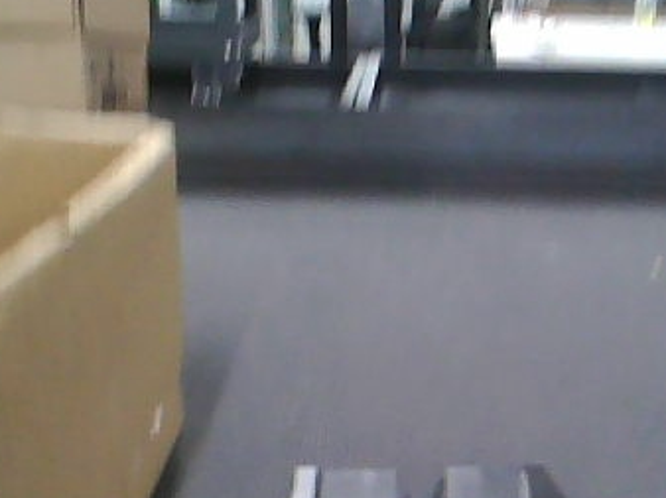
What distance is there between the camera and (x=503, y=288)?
79.9cm

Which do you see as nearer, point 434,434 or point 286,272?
point 434,434

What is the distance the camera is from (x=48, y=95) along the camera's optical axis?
3.621ft

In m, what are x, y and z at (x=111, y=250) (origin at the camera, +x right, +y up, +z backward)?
(-0.096, -0.001, -0.432)

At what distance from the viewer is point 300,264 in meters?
0.863

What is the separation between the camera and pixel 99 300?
421 mm

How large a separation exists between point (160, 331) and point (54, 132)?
123mm

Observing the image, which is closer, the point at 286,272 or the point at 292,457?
the point at 292,457

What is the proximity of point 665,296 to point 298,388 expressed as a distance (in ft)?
1.063

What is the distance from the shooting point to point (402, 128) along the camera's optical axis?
102.7 cm

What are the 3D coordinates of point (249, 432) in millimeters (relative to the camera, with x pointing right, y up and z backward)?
(-51, -113, -600)

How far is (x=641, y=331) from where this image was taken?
2.358 feet

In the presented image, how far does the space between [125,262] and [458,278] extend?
0.418 metres

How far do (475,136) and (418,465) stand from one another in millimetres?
522

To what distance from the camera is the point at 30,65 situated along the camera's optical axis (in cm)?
109.4

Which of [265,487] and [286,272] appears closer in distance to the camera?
[265,487]

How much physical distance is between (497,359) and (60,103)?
2.085 feet

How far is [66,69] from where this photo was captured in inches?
43.04

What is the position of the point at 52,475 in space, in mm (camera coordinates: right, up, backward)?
(-106, -86, -378)

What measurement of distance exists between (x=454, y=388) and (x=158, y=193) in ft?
0.826

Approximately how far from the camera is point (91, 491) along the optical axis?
0.428 meters
